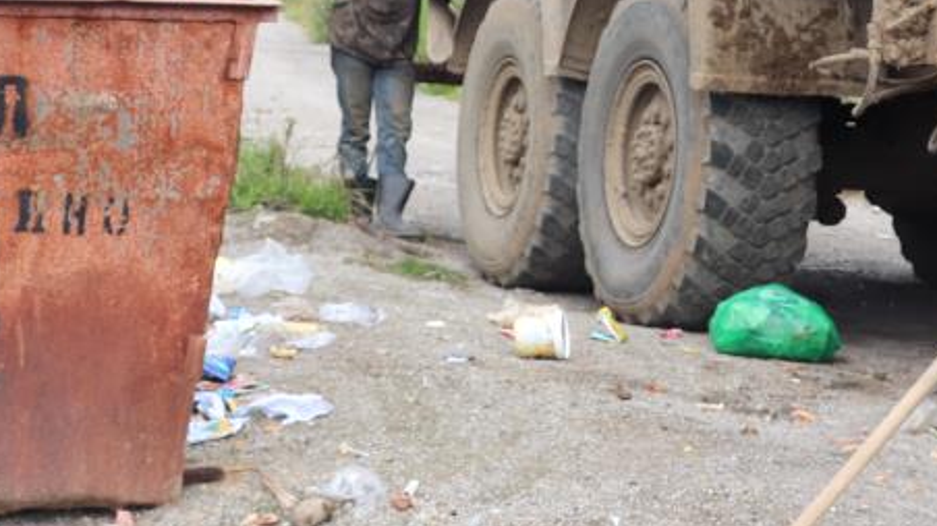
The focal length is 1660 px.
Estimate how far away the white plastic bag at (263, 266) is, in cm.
569.9
